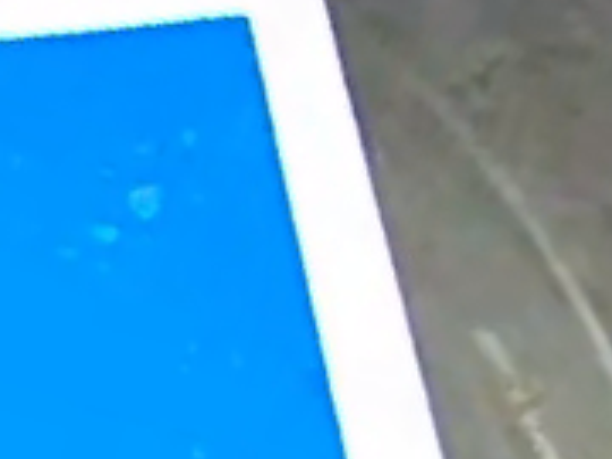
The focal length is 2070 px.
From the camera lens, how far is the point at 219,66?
82.7 cm

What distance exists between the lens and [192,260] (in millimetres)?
752

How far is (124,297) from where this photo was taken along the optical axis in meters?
0.748

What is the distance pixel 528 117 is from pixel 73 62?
7.35 inches

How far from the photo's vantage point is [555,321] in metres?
0.739

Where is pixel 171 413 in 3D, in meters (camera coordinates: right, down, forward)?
(-0.045, 0.061, 0.692)

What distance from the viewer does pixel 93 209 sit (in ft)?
2.548

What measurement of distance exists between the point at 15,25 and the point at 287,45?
0.133 meters

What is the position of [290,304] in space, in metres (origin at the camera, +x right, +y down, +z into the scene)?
(-0.006, 0.026, 0.730)

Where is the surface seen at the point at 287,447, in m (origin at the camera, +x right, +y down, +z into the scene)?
(-0.006, 0.070, 0.669)

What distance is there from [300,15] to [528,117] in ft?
0.346

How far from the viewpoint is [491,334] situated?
0.727 m

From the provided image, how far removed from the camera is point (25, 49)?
0.861 meters

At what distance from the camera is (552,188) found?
786 mm

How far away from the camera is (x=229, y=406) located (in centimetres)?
68.7

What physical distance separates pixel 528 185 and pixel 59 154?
181 mm
